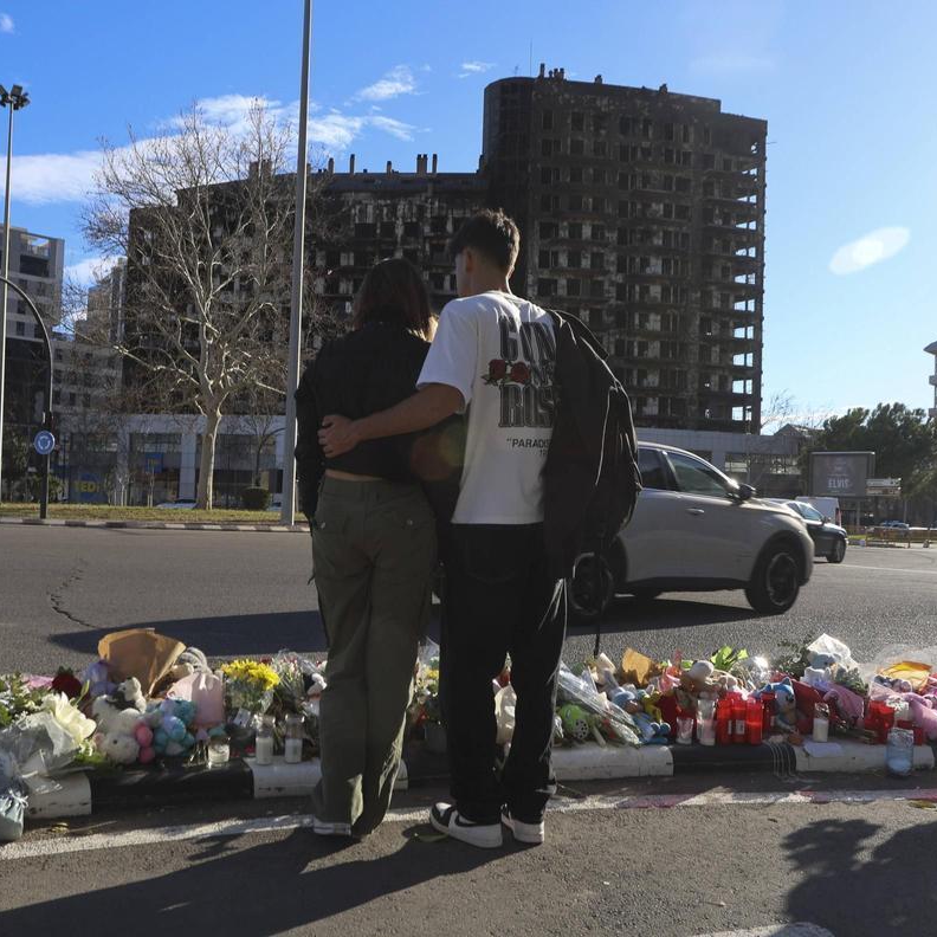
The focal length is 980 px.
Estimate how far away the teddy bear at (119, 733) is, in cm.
360.2
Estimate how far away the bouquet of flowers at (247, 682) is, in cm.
400.4
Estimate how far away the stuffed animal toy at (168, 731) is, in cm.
368.8
